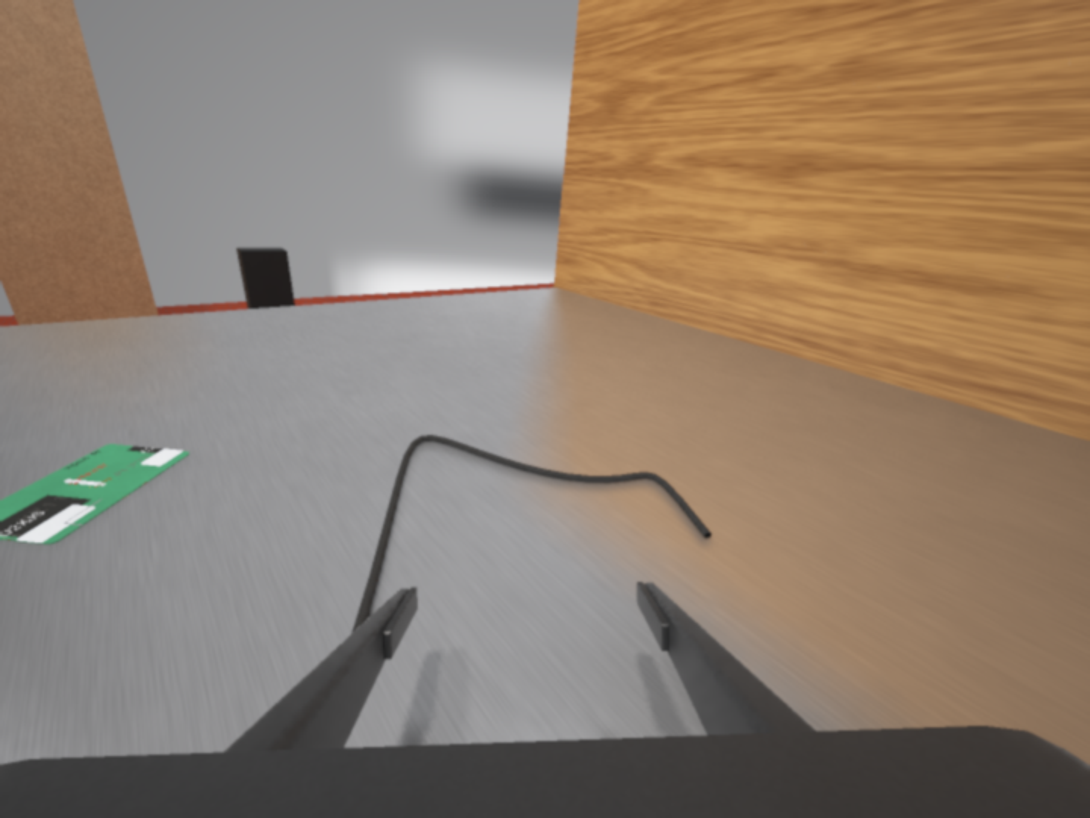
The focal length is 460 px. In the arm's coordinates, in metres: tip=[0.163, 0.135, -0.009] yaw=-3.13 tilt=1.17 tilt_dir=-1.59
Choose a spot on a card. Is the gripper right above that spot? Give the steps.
Card: at (80, 491)
Where the gripper would land if lowered straight down: (521, 672)
Offset right in the image ≈ -0.241 m
Offset up in the image ≈ 0.098 m
Image right, in the arm's axes = (cos(yaw), sin(yaw)) = (cos(-3.13), sin(-3.13)) = (-1.000, -0.012)
Image up, in the arm's axes = (-sin(yaw), cos(yaw)) = (0.012, -1.000)
Move = offset right × image right + offset up × image up = -0.241 × (-1.000, -0.012) + 0.098 × (0.012, -1.000) = (0.242, -0.095) m
New position = tip + move = (0.163, 0.135) + (0.242, -0.095) = (0.405, 0.040) m
Distance to move = √(0.242² + (-0.095)²) = 0.260 m
Lined up (within 0.02 m)? 0.260 ≥ 0.02, so no
